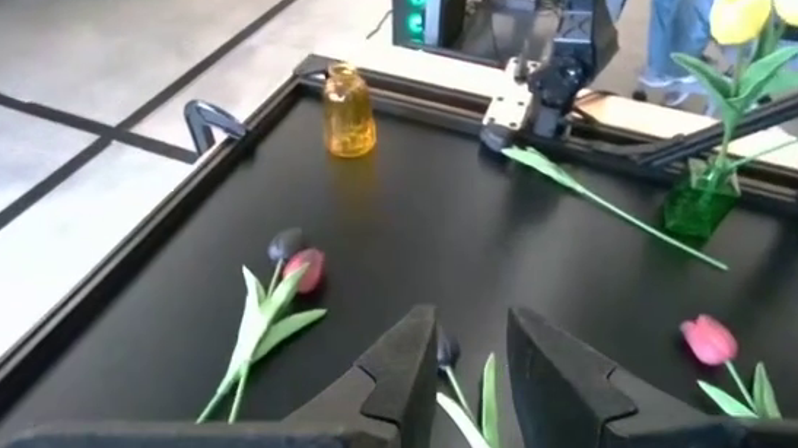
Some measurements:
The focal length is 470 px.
How much jaw opening does the green vase require, in centimetres? Format: JSON
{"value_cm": 6.3}
What's the grasp width for the pink tulip at x=711, y=339, in centimetres? Format: JSON
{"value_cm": 3.8}
what is distance of the pink tulip at x=711, y=339 to the camera
Give it in centimetres. Format: JSON
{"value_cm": 43.8}
